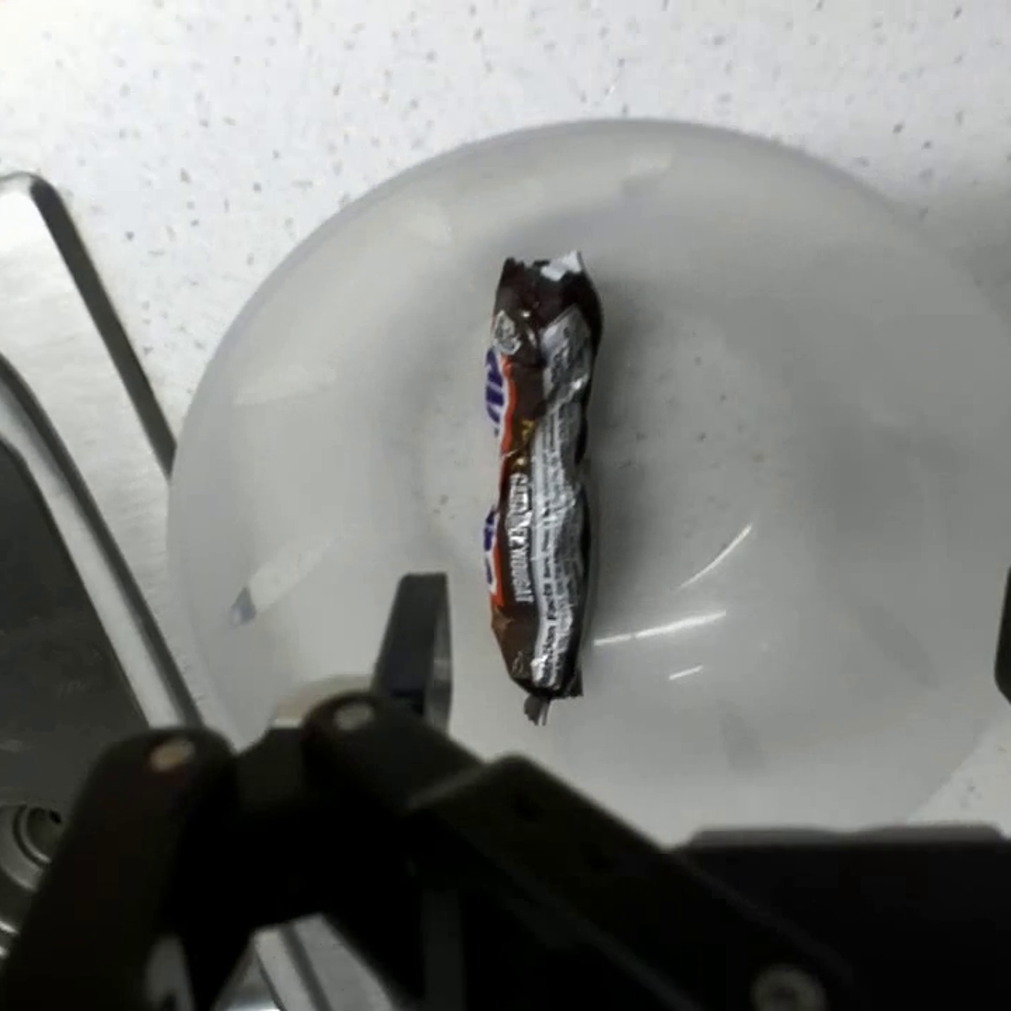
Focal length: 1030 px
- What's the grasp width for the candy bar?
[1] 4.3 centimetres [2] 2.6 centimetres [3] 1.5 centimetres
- [2]
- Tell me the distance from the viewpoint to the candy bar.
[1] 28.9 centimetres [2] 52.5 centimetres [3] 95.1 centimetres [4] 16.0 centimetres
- [1]
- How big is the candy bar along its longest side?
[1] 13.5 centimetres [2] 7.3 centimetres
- [1]
